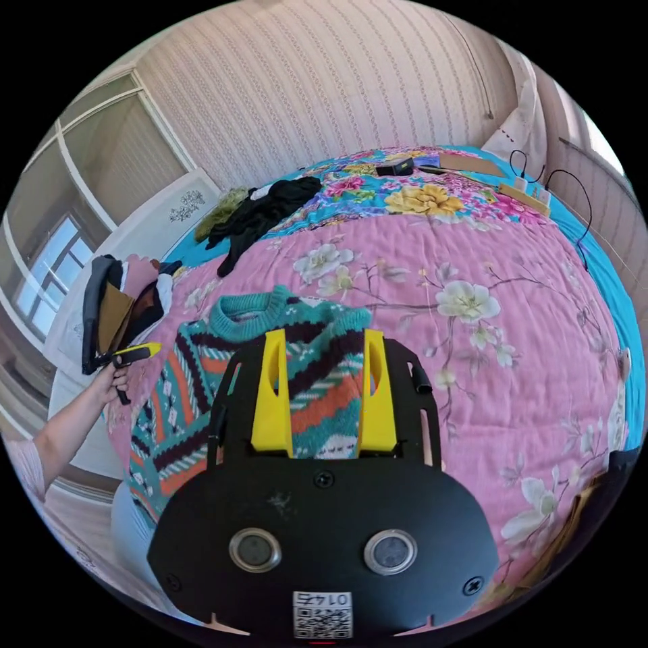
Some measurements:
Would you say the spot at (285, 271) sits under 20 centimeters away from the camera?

nope

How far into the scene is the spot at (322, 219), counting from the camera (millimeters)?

510 millimeters

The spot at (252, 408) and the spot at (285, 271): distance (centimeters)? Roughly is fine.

38 centimeters

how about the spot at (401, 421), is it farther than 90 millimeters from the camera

nope

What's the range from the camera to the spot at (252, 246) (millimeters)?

548 millimeters

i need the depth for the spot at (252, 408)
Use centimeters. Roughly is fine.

7 centimeters

